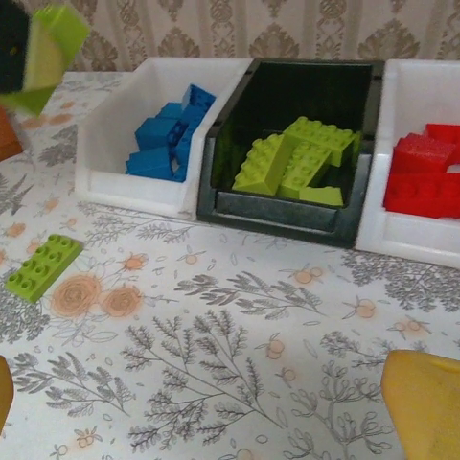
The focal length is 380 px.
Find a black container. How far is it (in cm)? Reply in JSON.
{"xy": [337, 93], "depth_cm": 35.6}
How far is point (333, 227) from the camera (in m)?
0.26
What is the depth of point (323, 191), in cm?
29.0
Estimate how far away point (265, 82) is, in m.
0.37
